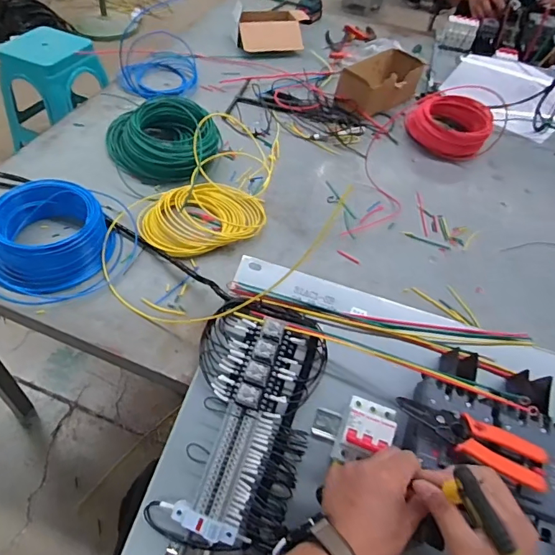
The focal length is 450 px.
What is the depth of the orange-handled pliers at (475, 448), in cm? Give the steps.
Edges: (397, 399), (546, 480)
Physical span across the line of sight ≈ 18.7 cm
Span in pixels = sqrt((546 - 397)^2 + (480 - 399)^2) = 170 px
Distance from the camera = focal length * physical span / span in pixels = 450 * 18.7 / 170 = 49.5 cm
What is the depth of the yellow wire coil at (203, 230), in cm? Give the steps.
Edges: (140, 235), (261, 200)
Physical span across the line of sight ≈ 23.0 cm
Span in pixels = sqrt((261 - 140)^2 + (235 - 200)^2) = 126 px
Distance from the camera = focal length * physical span / span in pixels = 450 * 23.0 / 126 = 82.1 cm
